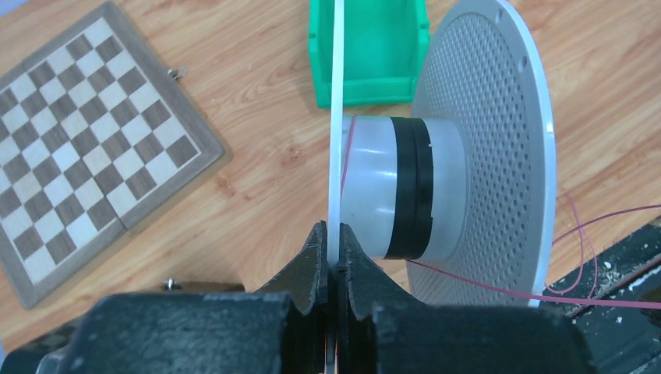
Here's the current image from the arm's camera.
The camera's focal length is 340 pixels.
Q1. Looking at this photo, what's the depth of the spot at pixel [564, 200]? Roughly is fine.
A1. 36 centimetres

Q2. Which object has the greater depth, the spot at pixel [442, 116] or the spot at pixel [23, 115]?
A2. the spot at pixel [23, 115]

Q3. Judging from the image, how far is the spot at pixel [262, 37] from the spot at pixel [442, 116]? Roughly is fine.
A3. 35 centimetres

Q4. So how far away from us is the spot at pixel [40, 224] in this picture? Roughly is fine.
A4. 39 centimetres

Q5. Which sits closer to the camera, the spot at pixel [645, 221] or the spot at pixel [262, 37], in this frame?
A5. the spot at pixel [645, 221]

